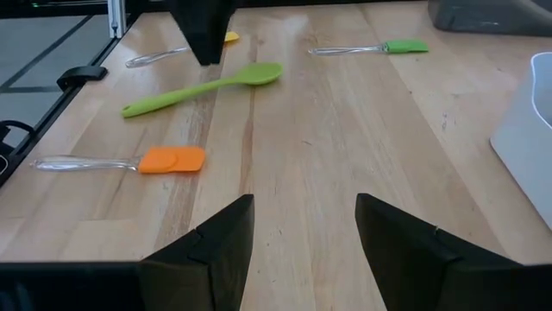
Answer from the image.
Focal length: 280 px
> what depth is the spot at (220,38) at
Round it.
33 cm
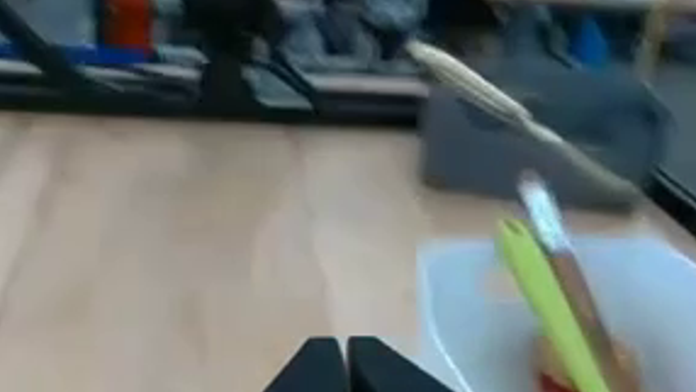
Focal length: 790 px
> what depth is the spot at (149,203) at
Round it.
57 cm
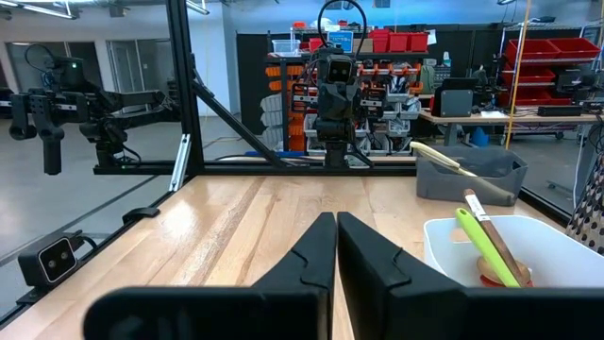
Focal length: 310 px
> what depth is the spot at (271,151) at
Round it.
77 cm
